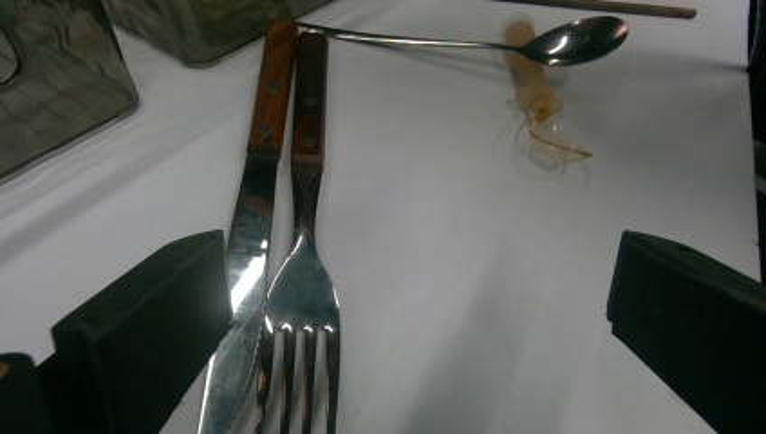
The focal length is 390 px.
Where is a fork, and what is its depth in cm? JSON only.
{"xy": [302, 302], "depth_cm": 12.8}
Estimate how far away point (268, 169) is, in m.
0.154
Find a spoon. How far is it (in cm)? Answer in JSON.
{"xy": [580, 40], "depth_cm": 20.3}
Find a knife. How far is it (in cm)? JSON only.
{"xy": [232, 362], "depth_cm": 11.3}
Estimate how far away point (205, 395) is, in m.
0.108
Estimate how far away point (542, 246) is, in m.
0.160
